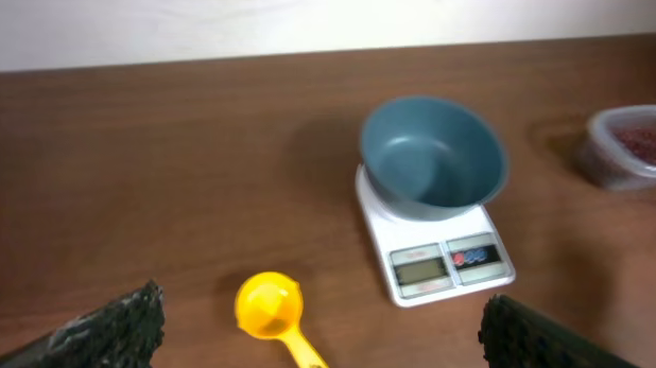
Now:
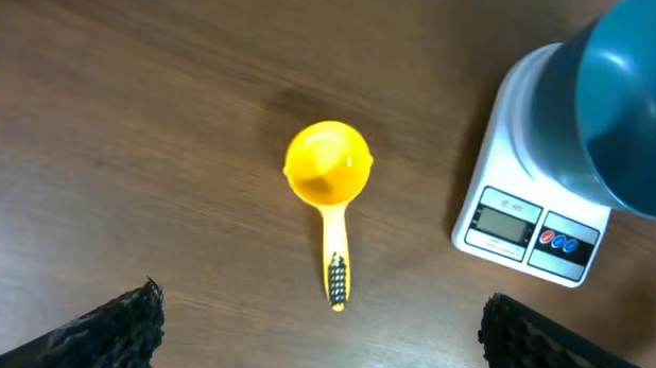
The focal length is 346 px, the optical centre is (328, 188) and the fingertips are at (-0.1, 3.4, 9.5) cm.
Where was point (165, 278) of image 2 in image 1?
out of view
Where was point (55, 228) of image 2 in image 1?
out of view
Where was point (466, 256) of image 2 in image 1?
[414, 308]
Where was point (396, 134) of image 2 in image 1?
[310, 259]
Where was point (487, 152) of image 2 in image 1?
[373, 232]
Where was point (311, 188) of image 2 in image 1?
[270, 329]
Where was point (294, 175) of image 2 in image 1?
[251, 326]
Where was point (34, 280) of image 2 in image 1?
out of view
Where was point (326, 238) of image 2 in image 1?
[298, 358]
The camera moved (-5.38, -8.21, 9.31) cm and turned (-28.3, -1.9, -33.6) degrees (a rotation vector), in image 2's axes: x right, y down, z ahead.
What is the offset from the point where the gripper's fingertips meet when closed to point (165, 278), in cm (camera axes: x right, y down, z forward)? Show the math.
Match in image 1: out of view, so can't triangulate
Estimated depth ~ 26.1 cm
Right of the camera ~ -12.5 cm
Down from the camera ~ 6.9 cm
Offset = (right, down, depth) - fingertips = (-12.5, 6.9, 26.1) - (-0.1, 3.4, 9.5) = (-12.4, 3.5, 16.6) cm
Between the fingers? no
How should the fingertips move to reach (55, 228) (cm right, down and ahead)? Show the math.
Match in image 1: out of view, so can't triangulate
Estimated depth ~ 24.2 cm
Right of the camera ~ -19.4 cm
Down from the camera ~ 2.8 cm
Offset = (right, down, depth) - fingertips = (-19.4, 2.8, 24.2) - (-0.1, 3.4, 9.5) = (-19.3, -0.6, 14.7) cm
Between the fingers? no
